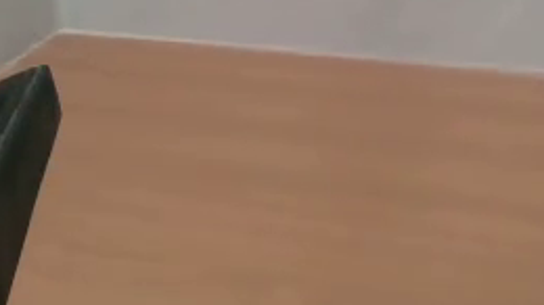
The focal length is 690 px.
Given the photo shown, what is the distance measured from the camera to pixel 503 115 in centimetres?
79.6

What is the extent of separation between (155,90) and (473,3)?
1.396 ft

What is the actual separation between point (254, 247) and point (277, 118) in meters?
0.24

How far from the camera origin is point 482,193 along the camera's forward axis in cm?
65.1

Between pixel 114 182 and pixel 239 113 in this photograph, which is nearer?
pixel 114 182

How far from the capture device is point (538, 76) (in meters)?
0.90

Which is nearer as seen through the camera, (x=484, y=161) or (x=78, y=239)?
(x=78, y=239)

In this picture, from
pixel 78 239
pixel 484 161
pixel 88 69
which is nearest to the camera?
pixel 78 239

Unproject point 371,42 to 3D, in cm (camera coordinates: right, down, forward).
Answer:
(13.6, -15.2, 93.0)

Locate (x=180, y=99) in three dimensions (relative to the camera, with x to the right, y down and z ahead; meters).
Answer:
(-0.112, -0.065, 0.819)

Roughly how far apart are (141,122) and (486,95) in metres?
0.43

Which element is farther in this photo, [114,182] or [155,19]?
[155,19]

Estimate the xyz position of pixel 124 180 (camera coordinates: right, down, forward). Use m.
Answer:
(-0.145, 0.027, 0.661)

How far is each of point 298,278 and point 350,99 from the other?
339 mm

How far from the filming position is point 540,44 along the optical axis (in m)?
0.88

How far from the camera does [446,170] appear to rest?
2.256ft

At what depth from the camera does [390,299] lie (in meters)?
0.52

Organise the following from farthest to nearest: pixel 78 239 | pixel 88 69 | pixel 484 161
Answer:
pixel 88 69
pixel 484 161
pixel 78 239

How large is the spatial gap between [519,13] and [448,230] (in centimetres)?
40.2

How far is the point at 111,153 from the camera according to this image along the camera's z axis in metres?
0.70

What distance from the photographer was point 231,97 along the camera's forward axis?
827 mm

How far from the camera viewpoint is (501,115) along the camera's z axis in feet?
2.61

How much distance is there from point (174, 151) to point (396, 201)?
0.771ft
